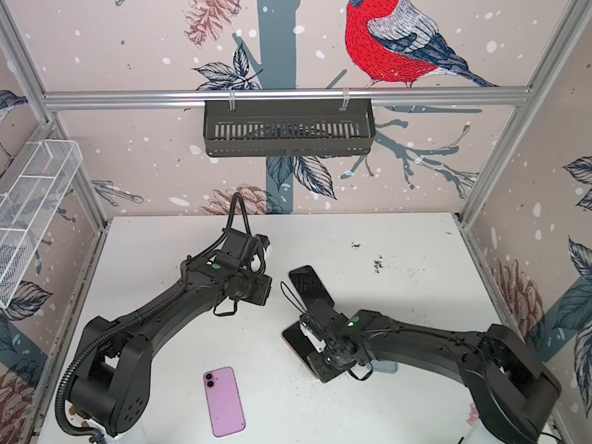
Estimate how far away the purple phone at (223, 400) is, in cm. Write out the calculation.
Endpoints: (216, 366), (230, 434)
Physical size ≈ 15.2 cm
Size in pixels = √((230 - 216)² + (434 - 366)²) = 69 px
Focal length ≈ 380 px
Distance from the camera = focal length · physical size / size in pixels = 380 · 15.2 / 69 = 83.7 cm
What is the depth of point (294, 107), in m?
0.947
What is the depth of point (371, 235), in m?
1.185
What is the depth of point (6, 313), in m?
0.845
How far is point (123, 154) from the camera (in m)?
1.094
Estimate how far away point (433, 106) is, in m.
0.990
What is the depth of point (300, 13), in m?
0.834
